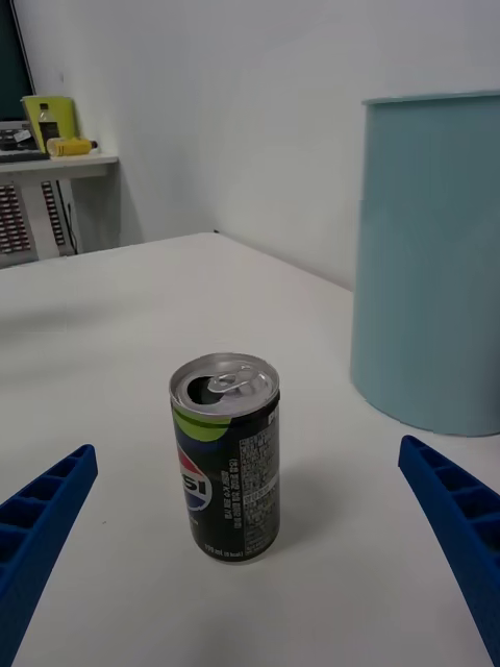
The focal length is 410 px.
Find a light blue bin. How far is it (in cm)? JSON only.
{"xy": [426, 327], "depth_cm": 27.3}
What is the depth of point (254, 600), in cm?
20.3
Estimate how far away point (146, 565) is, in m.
0.222
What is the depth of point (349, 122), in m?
0.496
